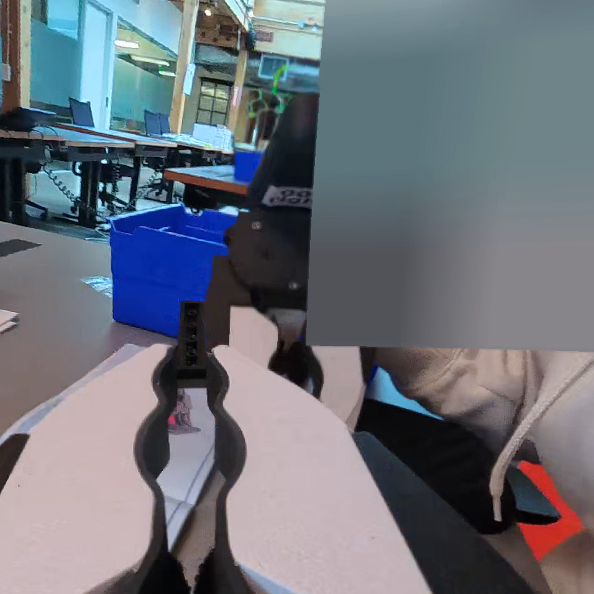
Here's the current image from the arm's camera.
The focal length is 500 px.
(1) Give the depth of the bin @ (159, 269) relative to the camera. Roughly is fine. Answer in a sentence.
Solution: The range from the camera to the bin @ (159, 269) is 0.47 m.
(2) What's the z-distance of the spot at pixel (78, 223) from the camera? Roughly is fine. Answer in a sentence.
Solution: The spot at pixel (78, 223) has a depth from the camera of 4.28 m.
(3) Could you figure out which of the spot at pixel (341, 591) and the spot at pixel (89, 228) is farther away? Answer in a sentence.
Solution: In this photo, of the spot at pixel (341, 591) and the spot at pixel (89, 228), the more distant one is the spot at pixel (89, 228).
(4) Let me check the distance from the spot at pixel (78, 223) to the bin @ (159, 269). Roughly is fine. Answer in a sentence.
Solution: The vector from the spot at pixel (78, 223) to the bin @ (159, 269) has a length of 4.26 m.
